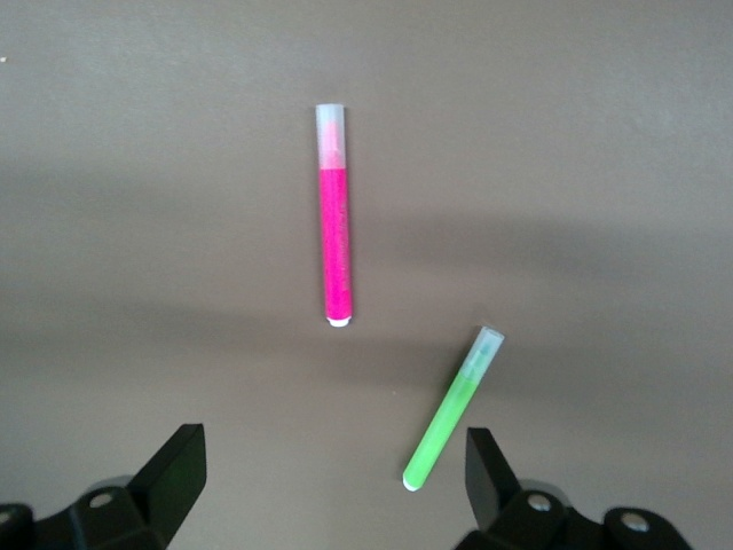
Question: Which one is less deep in the scene, the pink pen at pixel 335,214 or the green pen at pixel 454,408?
Answer: Pretty sure it's the pink pen.

Question: Is pixel 4,304 at less than 20 inches from the camera? True or false?
Answer: true

Question: Is it pixel 533,34 or pixel 419,482 that's closer to the camera?
Answer: Pixel 533,34 is nearer the lens.

Question: what's the gap in depth from pixel 465,79 to pixel 91,486
(in inches)
Answer: by 3.2 inches

Question: Pixel 402,220 — depth? (in inches)
Answer: I'd estimate 10.7 inches.

Question: Find the distance between pixel 154,272 and the camera. (in inches)
Answer: Somewhere near 11.1 inches.

Question: Judging from the image, how far is the green pen at pixel 454,408 from the pink pen at pixel 335,214? (in inches)
Answer: Estimated: 6.0 inches.

